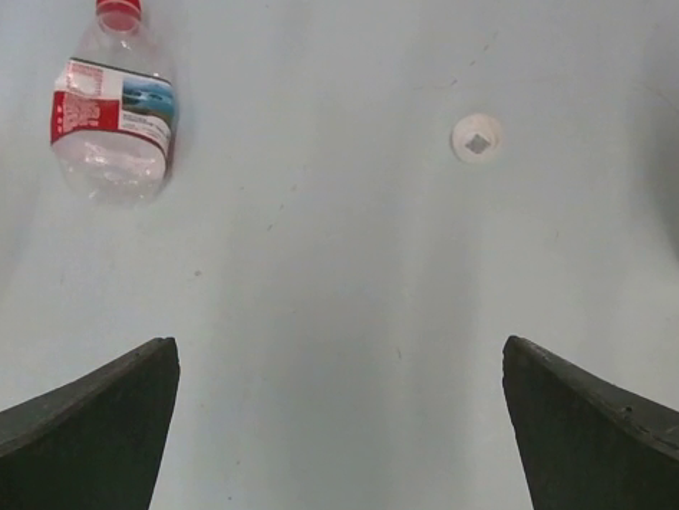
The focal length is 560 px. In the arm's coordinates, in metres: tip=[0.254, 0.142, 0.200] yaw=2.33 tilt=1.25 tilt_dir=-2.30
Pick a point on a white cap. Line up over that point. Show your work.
White cap: pixel (477, 132)
Going straight down, the gripper lands at: (417, 425)
Error right in the image ≈ 0.048 m
Error up in the image ≈ 0.181 m
Image right, in the arm's axes = (cos(yaw), sin(yaw)) = (cos(2.33), sin(2.33)) = (-0.688, 0.725)
Image up, in the arm's axes = (-sin(yaw), cos(yaw)) = (-0.725, -0.688)
Move = error right · image right + error up · image up = 0.048 · (-0.688, 0.725) + 0.181 · (-0.725, -0.688) = (-0.164, -0.090) m
New position = tip + move = (0.254, 0.142) + (-0.164, -0.090) = (0.090, 0.052) m
Distance to move = √((-0.164)² + (-0.090)²) = 0.187 m
Lined up before the move (within 0.02 m)? 0.187 ≥ 0.02, so no
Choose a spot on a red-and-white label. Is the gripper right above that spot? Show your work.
Red-and-white label: pixel (98, 98)
Going straight down, the gripper lands at: (417, 425)
Error right in the image ≈ -0.198 m
Error up in the image ≈ 0.213 m
Image right, in the arm's axes = (cos(yaw), sin(yaw)) = (cos(2.33), sin(2.33)) = (-0.688, 0.725)
Image up, in the arm's axes = (-sin(yaw), cos(yaw)) = (-0.725, -0.688)
Move = error right · image right + error up · image up = -0.198 · (-0.688, 0.725) + 0.213 · (-0.725, -0.688) = (-0.018, -0.290) m
New position = tip + move = (0.254, 0.142) + (-0.018, -0.290) = (0.236, -0.148) m
Distance to move = √((-0.018)² + (-0.290)²) = 0.291 m
Lined up (within 0.02 m)? 0.291 ≥ 0.02, so no
